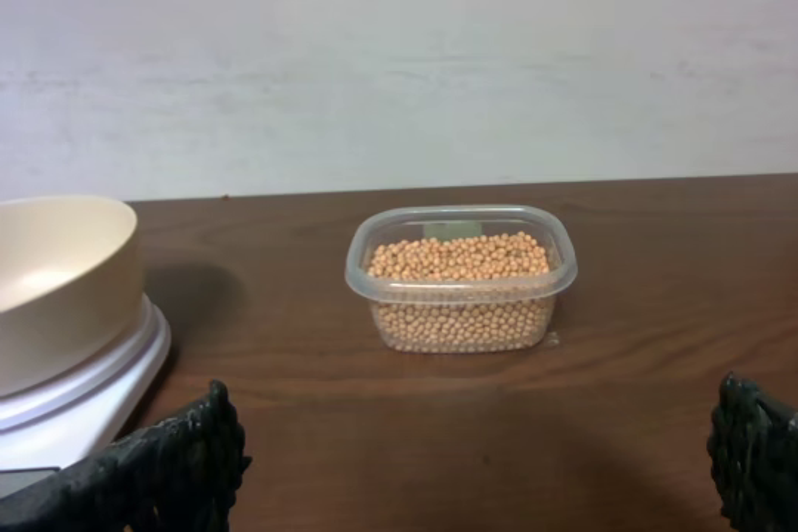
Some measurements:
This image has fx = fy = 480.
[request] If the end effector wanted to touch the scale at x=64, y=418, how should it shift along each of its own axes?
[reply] The gripper should go 23.6 centimeters to the left, 12.6 centimeters down and 14.0 centimeters forward.
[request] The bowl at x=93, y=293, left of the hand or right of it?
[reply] Should be left.
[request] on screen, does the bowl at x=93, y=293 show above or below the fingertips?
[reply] In the image, the bowl at x=93, y=293 is above the fingertips.
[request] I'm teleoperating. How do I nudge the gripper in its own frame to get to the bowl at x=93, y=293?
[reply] Measured from the fingertips in the end effector's frame, the bowl at x=93, y=293 lies 21.3 centimeters to the left, 5.6 centimeters down and 16.4 centimeters forward.
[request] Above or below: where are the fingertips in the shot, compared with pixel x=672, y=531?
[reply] In the shot, the fingertips are above pixel x=672, y=531.
